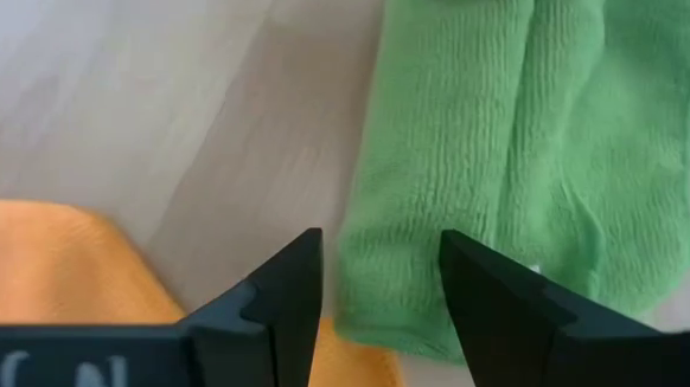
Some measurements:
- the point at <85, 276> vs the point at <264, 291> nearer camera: The point at <264, 291>.
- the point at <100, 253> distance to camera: 0.117 m.
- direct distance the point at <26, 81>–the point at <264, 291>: 0.127 m.
